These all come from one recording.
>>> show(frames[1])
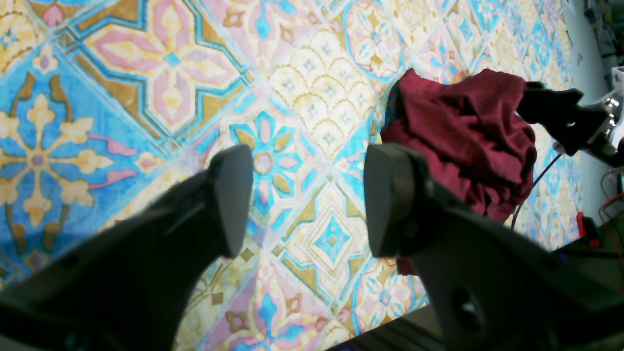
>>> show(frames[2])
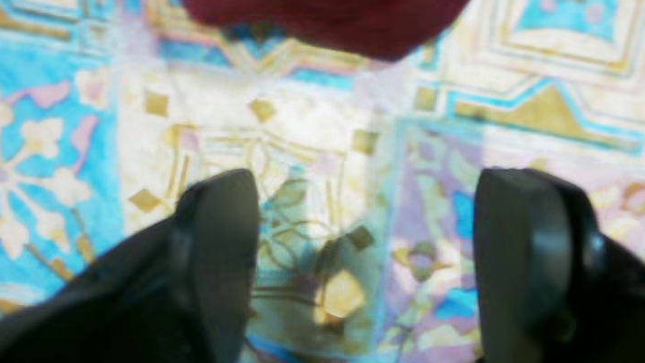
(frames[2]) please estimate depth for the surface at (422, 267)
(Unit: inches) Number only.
6.5
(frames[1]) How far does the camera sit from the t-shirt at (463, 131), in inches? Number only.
10.6
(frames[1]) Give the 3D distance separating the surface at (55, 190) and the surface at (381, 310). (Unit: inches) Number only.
10.2
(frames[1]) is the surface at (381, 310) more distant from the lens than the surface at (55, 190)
yes
